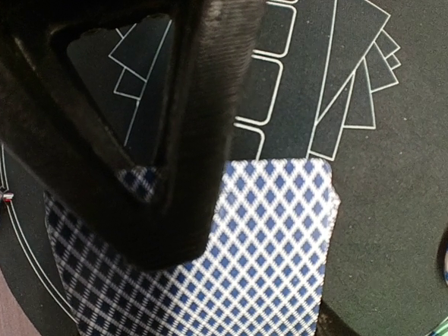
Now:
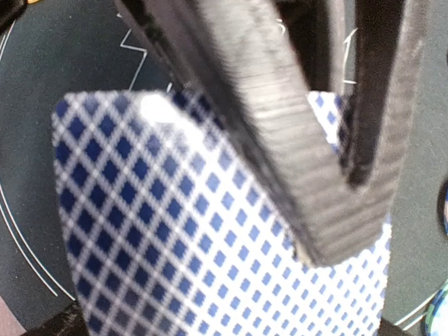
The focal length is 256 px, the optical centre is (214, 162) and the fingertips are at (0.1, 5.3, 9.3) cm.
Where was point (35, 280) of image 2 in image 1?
[57, 309]
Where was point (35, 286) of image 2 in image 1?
[57, 313]
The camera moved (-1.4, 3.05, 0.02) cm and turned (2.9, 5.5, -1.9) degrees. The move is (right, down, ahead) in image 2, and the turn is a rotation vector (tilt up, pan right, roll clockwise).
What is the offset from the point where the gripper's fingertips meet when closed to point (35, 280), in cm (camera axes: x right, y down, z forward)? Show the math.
In image 1: (57, 309)
Lens distortion: too large to triangulate
Depth ≈ 11.1 cm
Right of the camera ≈ -10.3 cm
Down from the camera ≈ 6.7 cm
From the fingertips = (right, down, depth) − fingertips = (-10.3, 6.7, 11.1) − (0.1, 5.3, 9.3) = (-10.4, 1.4, 1.8) cm
Would closing now pinch that exact spot? no
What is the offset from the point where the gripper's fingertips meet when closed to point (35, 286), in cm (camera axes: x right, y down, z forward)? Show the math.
In image 1: (57, 313)
Lens distortion: too large to triangulate
Depth ≈ 11.0 cm
Right of the camera ≈ -10.3 cm
Down from the camera ≈ 7.1 cm
From the fingertips = (right, down, depth) − fingertips = (-10.3, 7.1, 11.0) − (0.1, 5.3, 9.3) = (-10.4, 1.8, 1.7) cm
Would closing now pinch that exact spot? no
